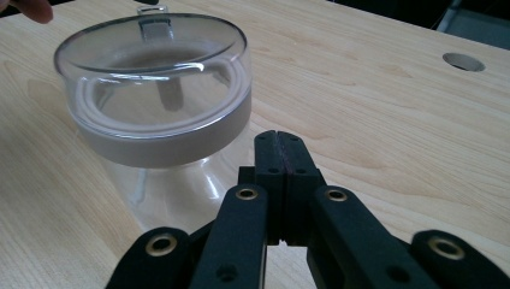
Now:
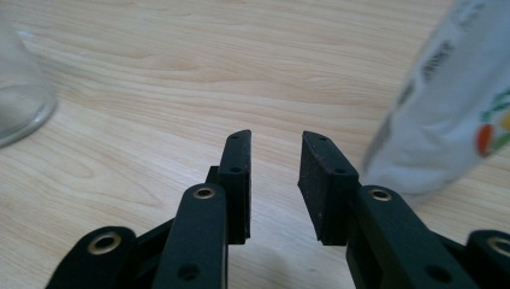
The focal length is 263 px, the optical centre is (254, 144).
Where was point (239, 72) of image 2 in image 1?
[434, 185]
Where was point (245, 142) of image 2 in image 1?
on the gripper
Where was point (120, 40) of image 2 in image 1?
[290, 109]
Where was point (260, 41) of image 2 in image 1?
[445, 139]
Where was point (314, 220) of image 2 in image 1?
on the gripper
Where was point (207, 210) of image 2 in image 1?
on the gripper
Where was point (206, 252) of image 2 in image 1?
on the gripper
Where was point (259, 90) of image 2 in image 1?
[467, 221]
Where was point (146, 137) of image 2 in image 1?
hidden
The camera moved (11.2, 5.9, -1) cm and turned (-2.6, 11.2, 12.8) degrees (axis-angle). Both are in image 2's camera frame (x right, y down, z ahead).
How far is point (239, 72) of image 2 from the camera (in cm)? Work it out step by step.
Match in image 1: (434, 185)
Lens distortion: small
With the camera's turn undone = (434, 185) rotated by (2.6, -11.2, -12.8) degrees = (369, 138)
Disparity in x = 369 - 239 = 130 px
Pixels from centre = 369 - 254 = 115 px
Depth = (focal length × move right - pixels from centre × move ahead) / disparity = (263 × 11.2 - 115 × (-1)) / 130 = (2945.6 - (-115)) / 130 = 3060.6 / 130 = 23.5 cm
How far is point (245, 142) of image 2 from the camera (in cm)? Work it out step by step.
Match in image 1: it moves with the camera, so can't triangulate
Estimated depth ≈ 9.5 cm
